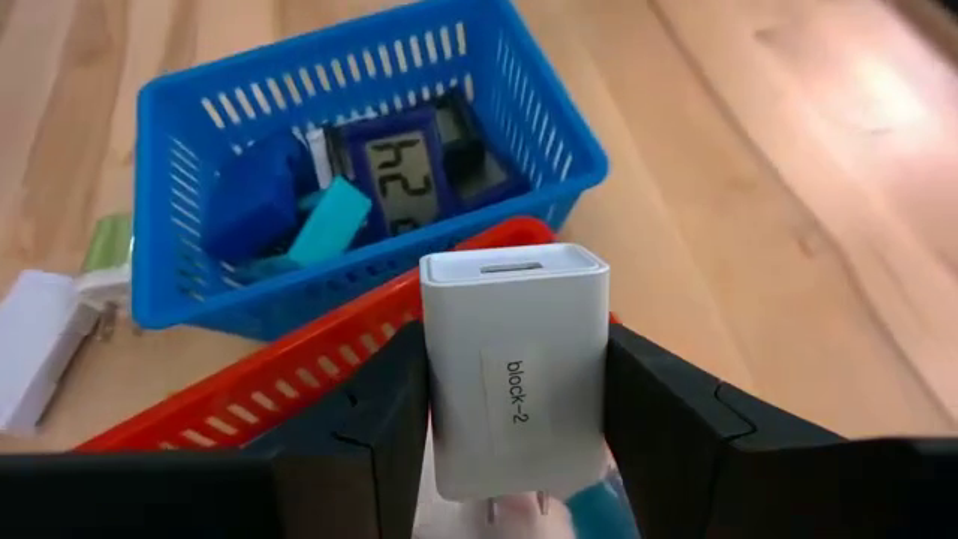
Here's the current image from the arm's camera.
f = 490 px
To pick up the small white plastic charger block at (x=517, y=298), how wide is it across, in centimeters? 3.3 centimeters
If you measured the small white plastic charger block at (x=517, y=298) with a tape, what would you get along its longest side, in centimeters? 5.0 centimeters
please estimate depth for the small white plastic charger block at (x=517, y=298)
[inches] 3.5 inches
